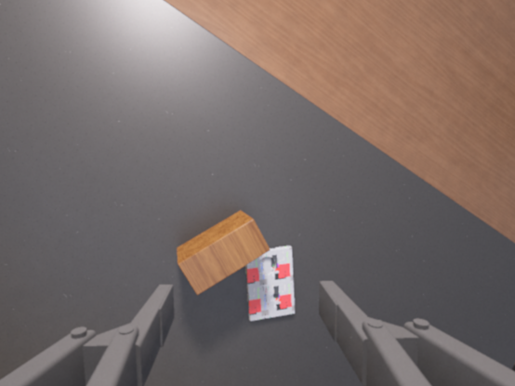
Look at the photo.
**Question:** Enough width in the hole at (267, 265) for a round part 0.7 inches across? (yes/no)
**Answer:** yes

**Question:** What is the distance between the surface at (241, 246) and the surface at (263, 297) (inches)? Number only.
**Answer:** 5.5

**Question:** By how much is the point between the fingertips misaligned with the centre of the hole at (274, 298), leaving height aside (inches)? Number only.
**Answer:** 7.8

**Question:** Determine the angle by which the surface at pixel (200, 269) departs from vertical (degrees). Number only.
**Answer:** 90

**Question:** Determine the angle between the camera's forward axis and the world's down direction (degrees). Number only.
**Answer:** 16

